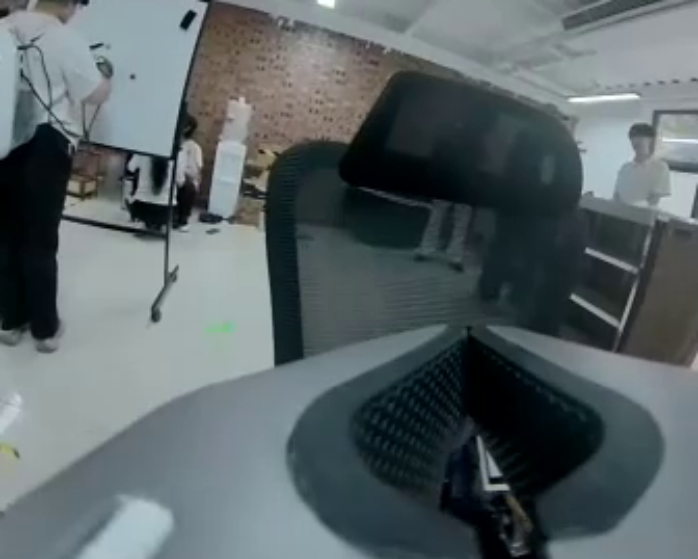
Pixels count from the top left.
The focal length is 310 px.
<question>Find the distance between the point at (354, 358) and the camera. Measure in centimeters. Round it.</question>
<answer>10</answer>
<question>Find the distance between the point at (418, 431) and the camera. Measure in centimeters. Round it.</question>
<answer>9</answer>
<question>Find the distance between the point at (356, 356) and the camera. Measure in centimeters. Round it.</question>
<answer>10</answer>
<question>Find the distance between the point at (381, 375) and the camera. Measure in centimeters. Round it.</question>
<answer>9</answer>
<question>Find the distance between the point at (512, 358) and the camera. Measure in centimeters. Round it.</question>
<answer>8</answer>
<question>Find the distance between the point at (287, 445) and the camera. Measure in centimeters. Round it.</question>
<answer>7</answer>
